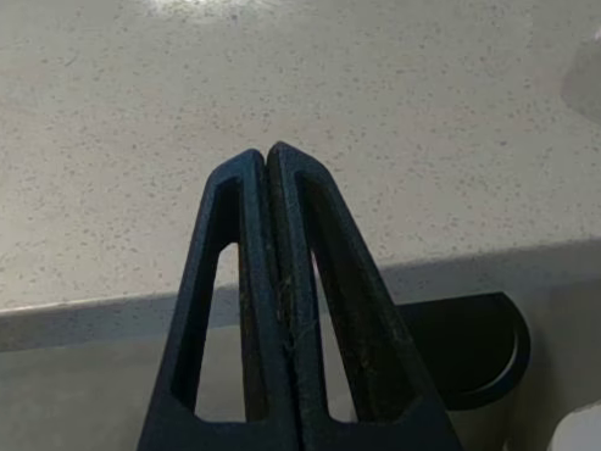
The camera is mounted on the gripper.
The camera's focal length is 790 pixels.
the depth at pixel (35, 272)?

approx. 41.7 centimetres

what depth is pixel (449, 357) at

approx. 98.4 centimetres

Distance of the dark round bin near (476, 349) from the lens?

approx. 99.3 centimetres

